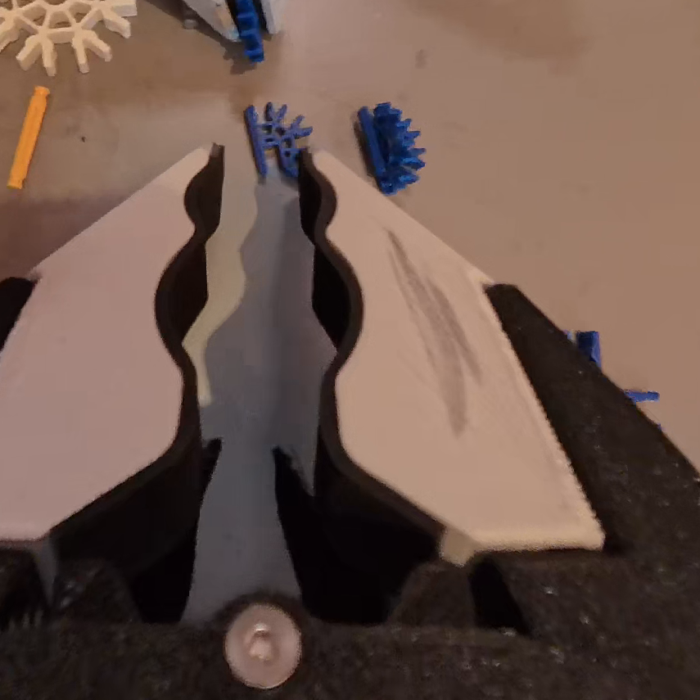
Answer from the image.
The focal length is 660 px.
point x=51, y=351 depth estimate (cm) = 8
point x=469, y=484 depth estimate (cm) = 7
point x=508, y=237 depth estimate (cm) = 17
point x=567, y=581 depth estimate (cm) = 7
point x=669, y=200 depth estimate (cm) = 18
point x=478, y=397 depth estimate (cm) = 8
